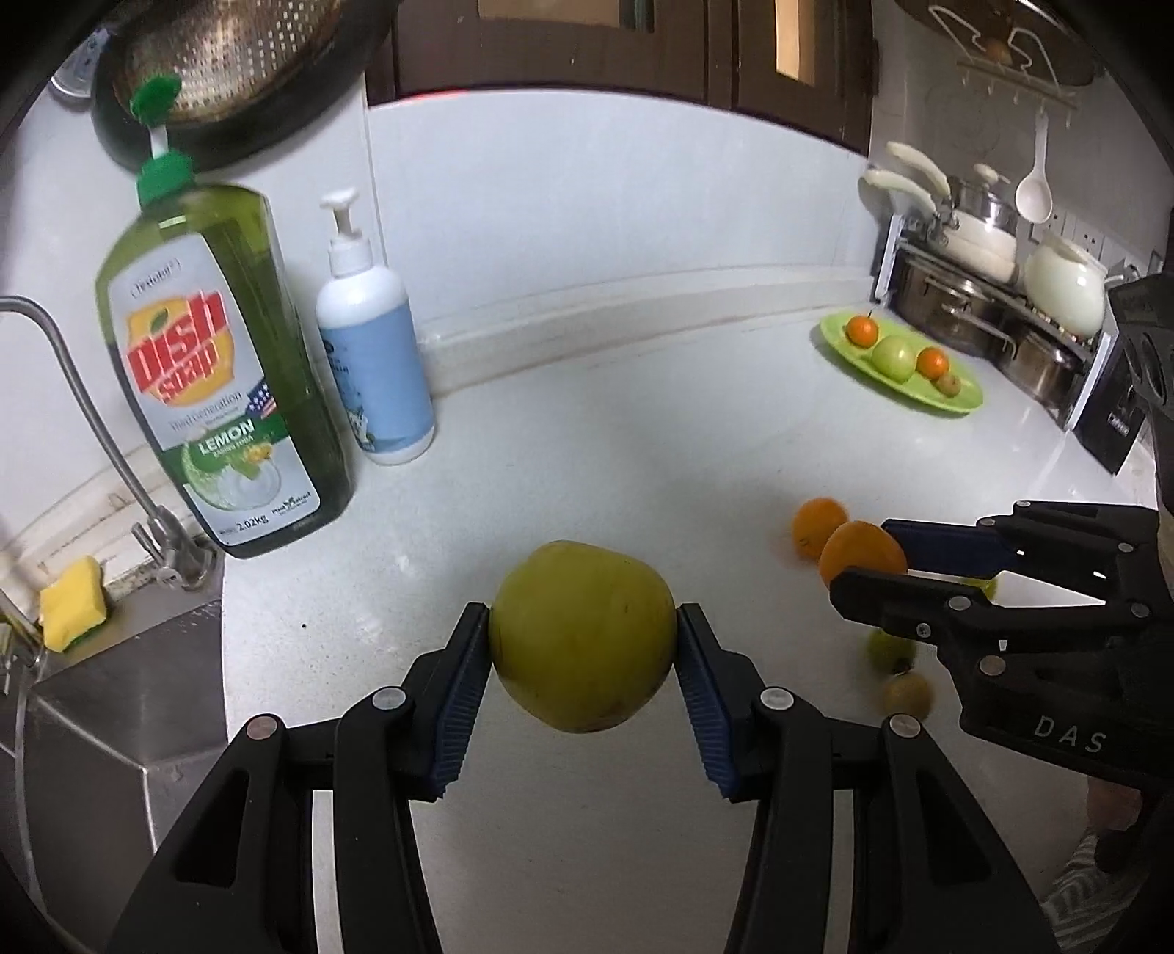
Query: In image coordinates, is the yellow-green round fruit near 580,621 located right or left of the lime-green shallow plastic plate near 960,402?
Result: Left.
Query: Pick the green dish-soap bottle near 238,461 as your reference: is the yellow-green round fruit near 580,621 to the left or to the right in the frame?
Result: Right.
Query: Is a finger opening of 3 cm too small for the yellow-green round fruit near 580,621? Return a boolean.
Result: True
Query: Which is it for the lime-green shallow plastic plate near 960,402 to reach the green dish-soap bottle near 238,461: farther from the camera, or closer to it?
Result: Closer.
Query: Assuming the yellow-green round fruit near 580,621 stays put, should the lime-green shallow plastic plate near 960,402 be carried down or up in the picture to reach it?
Result: Down.
Query: To place the green dish-soap bottle near 238,461 at the yellow-green round fruit near 580,621, would a person move it down or up in the picture?
Result: Down.
Query: The green dish-soap bottle near 238,461 is the target. Does the yellow-green round fruit near 580,621 need to go farther from the camera or closer to it to reach it? Answer with one word.
Result: Farther.
